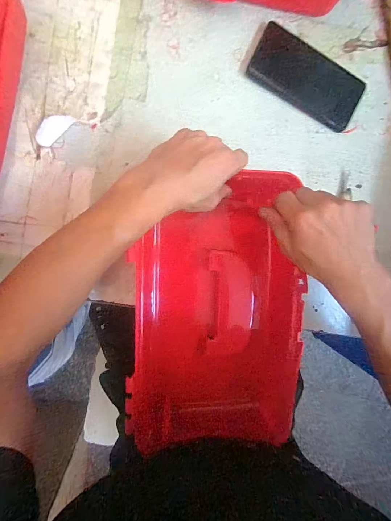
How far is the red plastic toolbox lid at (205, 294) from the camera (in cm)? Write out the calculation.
Edge pixels: (248, 169), (245, 440)
Actual span parallel to the image plane ≈ 36.3 cm
Span in pixels = √((248 - 245)² + (440 - 169)²) = 271 px
Focal length ≈ 280 px
Distance from the camera = focal length · actual span / span in pixels = 280 · 36.3 / 271 = 37.5 cm
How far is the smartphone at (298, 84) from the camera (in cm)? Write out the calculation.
Edge pixels: (255, 46), (355, 108)
Actual span parallel to the image plane ≈ 16.6 cm
Span in pixels = √((355 - 255)² + (108 - 46)²) = 118 px
Distance from the camera = focal length · actual span / span in pixels = 280 · 16.6 / 118 = 39.4 cm
